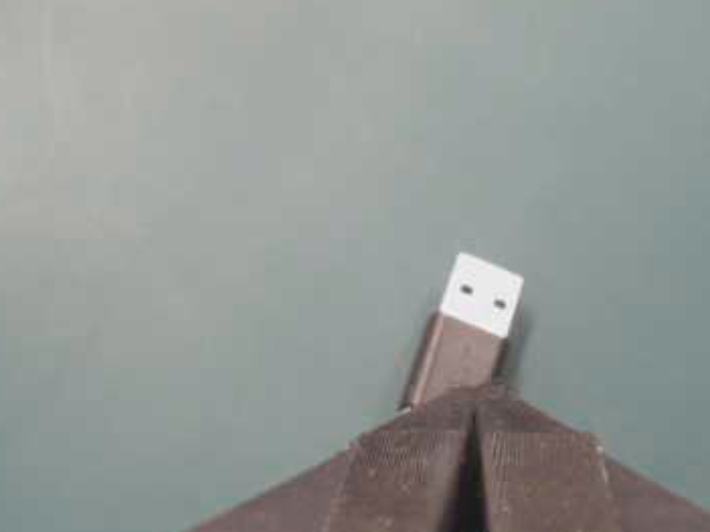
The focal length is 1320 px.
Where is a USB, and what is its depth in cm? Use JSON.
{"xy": [466, 332], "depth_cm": 17.5}
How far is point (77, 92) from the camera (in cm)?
20.4
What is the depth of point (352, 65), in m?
0.209
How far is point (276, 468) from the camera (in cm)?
19.8
